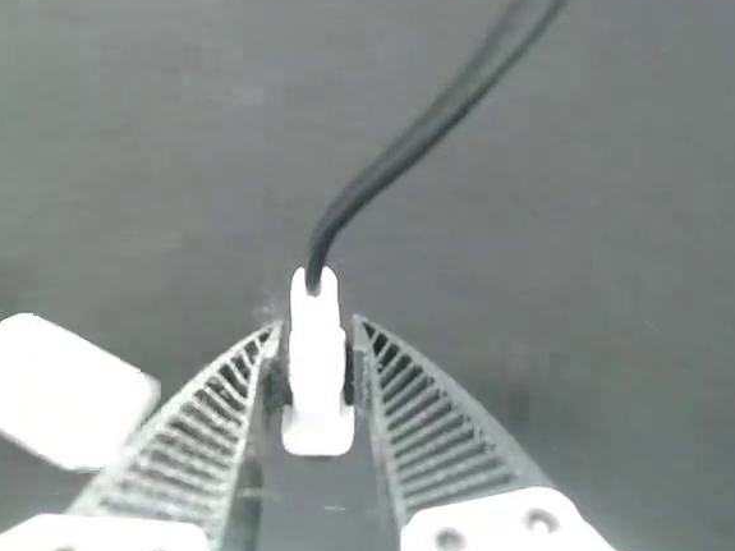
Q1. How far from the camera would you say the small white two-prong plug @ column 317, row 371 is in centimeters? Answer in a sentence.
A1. The distance from the camera to the small white two-prong plug @ column 317, row 371 is 12.4 cm.

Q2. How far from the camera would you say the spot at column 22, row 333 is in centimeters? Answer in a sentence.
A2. From where the picture was taken, the spot at column 22, row 333 is about 18.5 cm away.

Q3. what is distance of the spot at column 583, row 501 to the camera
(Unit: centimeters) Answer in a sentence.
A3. The camera sees the spot at column 583, row 501 at a depth of 18.4 cm.

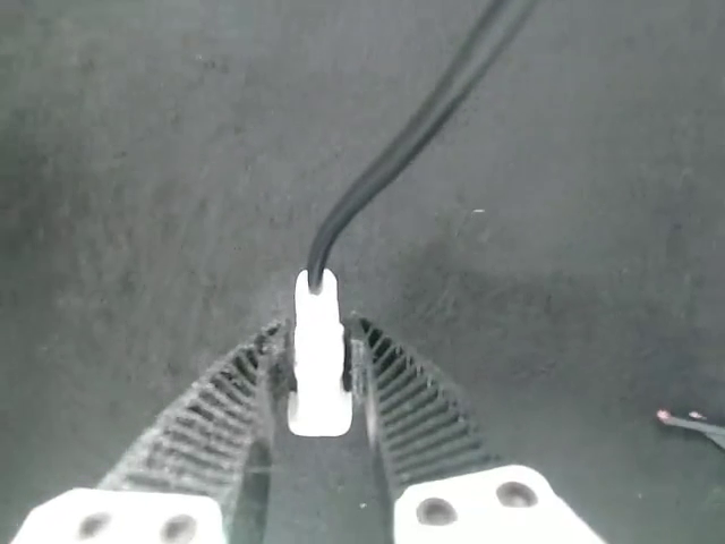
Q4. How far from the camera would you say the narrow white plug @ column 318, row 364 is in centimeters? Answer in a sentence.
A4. The distance from the camera to the narrow white plug @ column 318, row 364 is 12.3 cm.

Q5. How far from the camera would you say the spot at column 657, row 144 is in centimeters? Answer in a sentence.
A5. From where the picture was taken, the spot at column 657, row 144 is about 17.1 cm away.

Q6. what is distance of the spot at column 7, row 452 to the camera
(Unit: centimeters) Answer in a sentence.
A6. The camera sees the spot at column 7, row 452 at a depth of 16.4 cm.

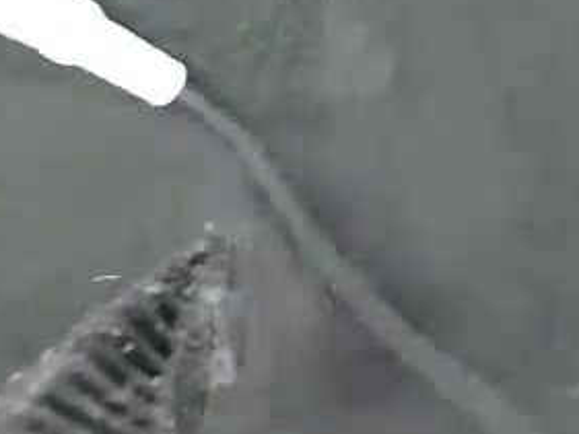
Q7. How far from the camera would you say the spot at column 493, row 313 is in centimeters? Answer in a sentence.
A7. The distance from the camera to the spot at column 493, row 313 is 18.3 cm.

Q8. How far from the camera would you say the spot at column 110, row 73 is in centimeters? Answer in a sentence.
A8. From where the picture was taken, the spot at column 110, row 73 is about 14.9 cm away.

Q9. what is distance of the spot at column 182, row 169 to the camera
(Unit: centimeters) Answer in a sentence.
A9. The camera sees the spot at column 182, row 169 at a depth of 15.9 cm.

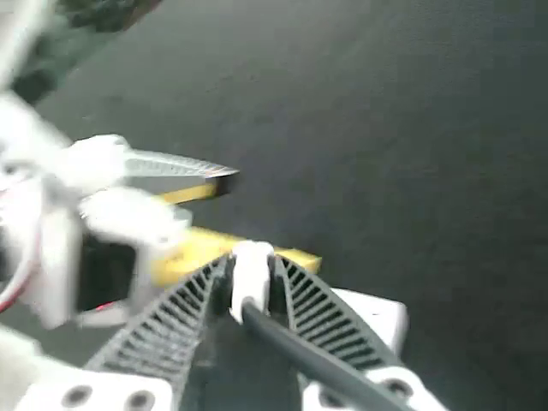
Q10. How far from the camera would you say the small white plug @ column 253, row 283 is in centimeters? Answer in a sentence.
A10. The distance from the camera to the small white plug @ column 253, row 283 is 12.2 cm.

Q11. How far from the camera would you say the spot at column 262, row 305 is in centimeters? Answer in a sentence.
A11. From where the picture was taken, the spot at column 262, row 305 is about 12.1 cm away.

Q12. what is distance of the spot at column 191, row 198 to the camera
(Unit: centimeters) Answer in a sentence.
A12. The camera sees the spot at column 191, row 198 at a depth of 25.4 cm.

